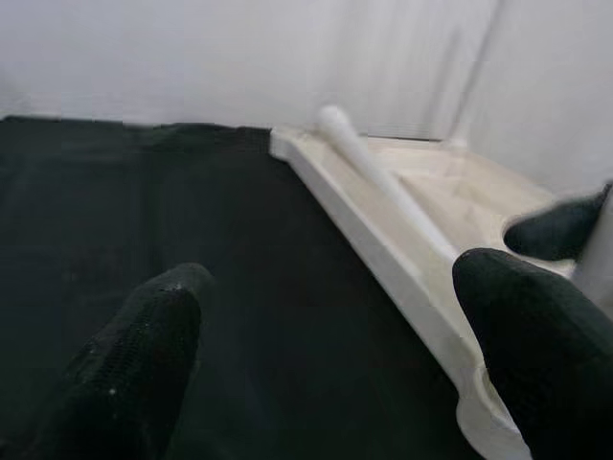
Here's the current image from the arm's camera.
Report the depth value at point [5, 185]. Close to 384 millimetres.
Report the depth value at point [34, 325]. Close to 245 millimetres.
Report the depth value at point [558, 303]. Close to 68 millimetres.
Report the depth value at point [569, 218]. Close to 177 millimetres.
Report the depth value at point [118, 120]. Close to 605 millimetres.
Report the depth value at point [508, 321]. Close to 77 millimetres.
